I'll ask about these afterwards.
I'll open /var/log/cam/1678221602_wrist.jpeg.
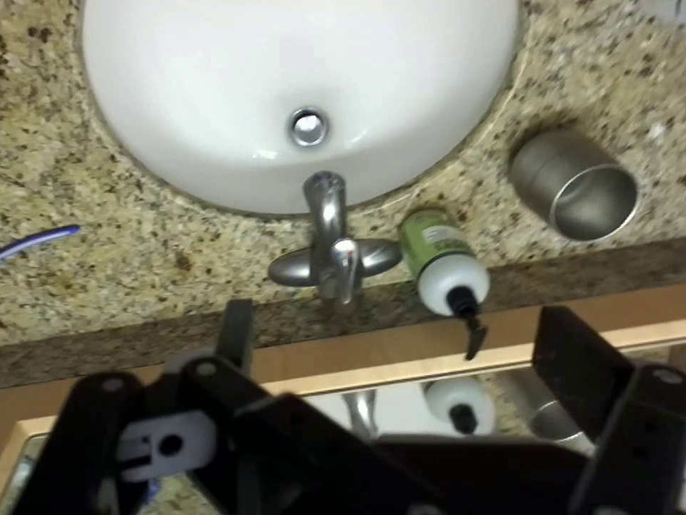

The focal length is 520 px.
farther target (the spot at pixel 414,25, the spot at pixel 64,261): spot at pixel 64,261
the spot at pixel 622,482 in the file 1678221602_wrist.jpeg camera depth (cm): 8
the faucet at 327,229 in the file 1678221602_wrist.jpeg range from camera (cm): 53
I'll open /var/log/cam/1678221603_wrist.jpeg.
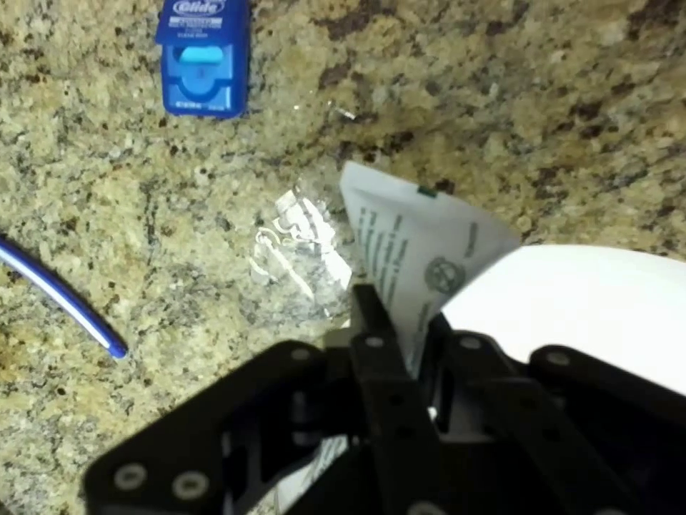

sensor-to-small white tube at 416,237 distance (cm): 15
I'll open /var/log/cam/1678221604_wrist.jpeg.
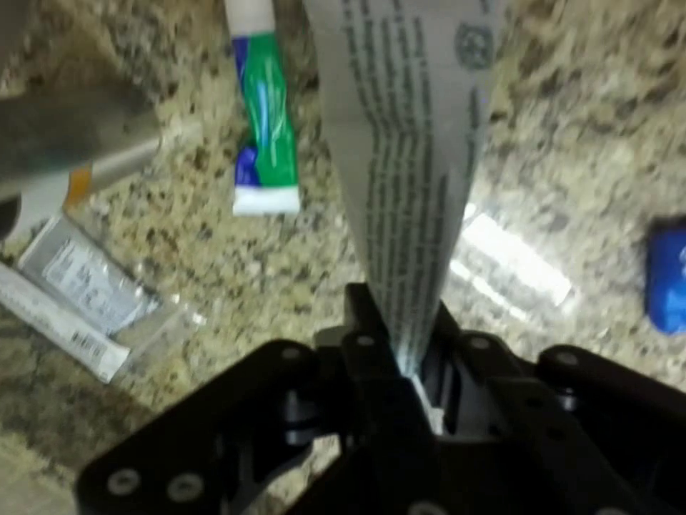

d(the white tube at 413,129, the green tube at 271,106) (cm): 14
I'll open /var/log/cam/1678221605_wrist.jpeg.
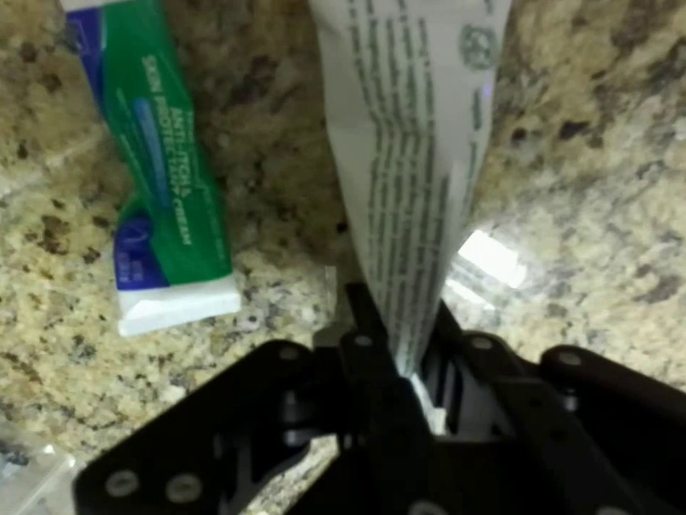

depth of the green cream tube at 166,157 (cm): 13
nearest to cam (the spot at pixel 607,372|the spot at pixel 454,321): spot at pixel 607,372
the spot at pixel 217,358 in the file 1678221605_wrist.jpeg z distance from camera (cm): 18
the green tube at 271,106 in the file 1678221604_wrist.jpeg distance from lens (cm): 27
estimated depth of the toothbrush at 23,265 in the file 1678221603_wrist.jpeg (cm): 29
